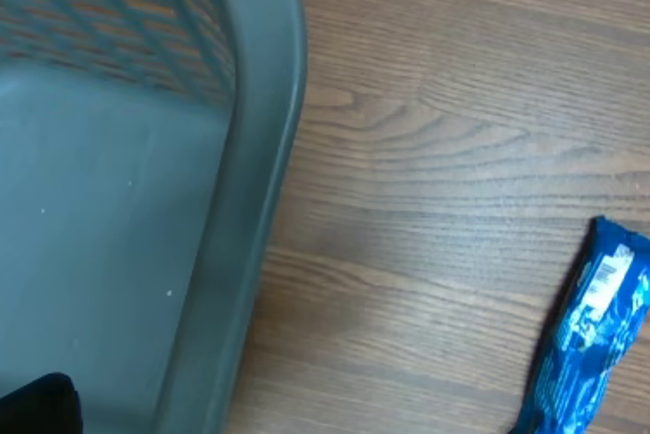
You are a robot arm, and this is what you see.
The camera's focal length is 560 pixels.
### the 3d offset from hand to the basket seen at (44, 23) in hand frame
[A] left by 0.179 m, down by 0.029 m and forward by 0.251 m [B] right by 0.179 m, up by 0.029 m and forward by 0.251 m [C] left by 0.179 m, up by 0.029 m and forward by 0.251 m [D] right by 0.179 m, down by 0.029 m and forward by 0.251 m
[C]

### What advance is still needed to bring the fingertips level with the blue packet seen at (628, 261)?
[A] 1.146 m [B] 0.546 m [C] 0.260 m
[C]

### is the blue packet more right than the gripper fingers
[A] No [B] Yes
[B]

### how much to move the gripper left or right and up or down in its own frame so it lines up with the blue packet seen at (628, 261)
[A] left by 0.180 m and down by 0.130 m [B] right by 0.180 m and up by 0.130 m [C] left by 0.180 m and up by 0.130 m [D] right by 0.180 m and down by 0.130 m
[D]

